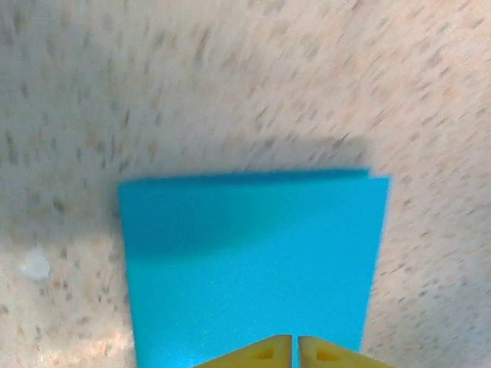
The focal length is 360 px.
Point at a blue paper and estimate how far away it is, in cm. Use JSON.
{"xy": [241, 259], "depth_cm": 13.4}
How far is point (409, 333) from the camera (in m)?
0.194
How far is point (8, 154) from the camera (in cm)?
9.7
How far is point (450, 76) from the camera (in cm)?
15.9
